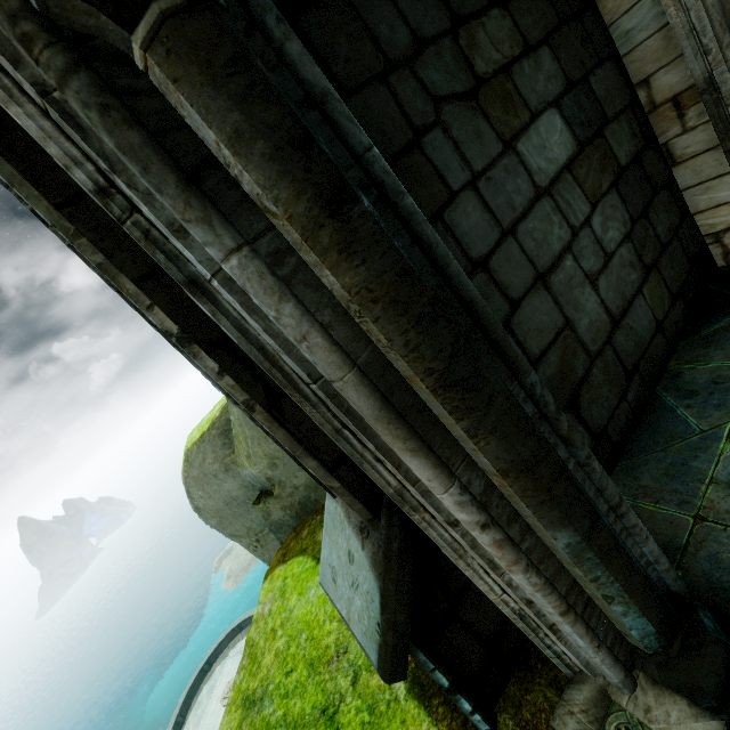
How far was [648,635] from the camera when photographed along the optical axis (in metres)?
1.45

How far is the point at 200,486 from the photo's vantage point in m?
5.02

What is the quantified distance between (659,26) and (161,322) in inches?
148

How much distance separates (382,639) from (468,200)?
2232 mm

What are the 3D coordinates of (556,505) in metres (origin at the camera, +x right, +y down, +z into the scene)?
(0.64, 0.47, 1.22)

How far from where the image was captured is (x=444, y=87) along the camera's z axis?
2.01 m

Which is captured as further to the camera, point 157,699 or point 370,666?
point 157,699

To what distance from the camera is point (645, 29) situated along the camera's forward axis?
8.50 ft

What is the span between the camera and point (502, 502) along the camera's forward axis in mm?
1271

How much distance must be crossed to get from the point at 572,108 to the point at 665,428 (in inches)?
89.6

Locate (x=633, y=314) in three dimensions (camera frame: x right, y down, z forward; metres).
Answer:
(1.99, -0.38, 2.70)

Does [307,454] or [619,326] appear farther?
[619,326]

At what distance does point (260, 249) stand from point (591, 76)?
3.07 m

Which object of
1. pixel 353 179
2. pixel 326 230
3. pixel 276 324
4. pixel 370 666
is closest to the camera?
pixel 326 230

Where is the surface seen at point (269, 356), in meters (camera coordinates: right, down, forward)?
(-0.29, -0.03, 1.13)

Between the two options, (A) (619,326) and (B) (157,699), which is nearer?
(A) (619,326)

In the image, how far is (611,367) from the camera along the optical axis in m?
2.56

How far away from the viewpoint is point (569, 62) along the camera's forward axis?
250 cm

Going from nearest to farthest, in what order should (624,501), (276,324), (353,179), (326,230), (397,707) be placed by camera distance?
1. (326,230)
2. (276,324)
3. (353,179)
4. (624,501)
5. (397,707)

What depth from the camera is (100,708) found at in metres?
76.9

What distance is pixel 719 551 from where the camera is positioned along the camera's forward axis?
1833 mm

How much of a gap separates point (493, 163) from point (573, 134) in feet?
2.74

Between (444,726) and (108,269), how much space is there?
279cm
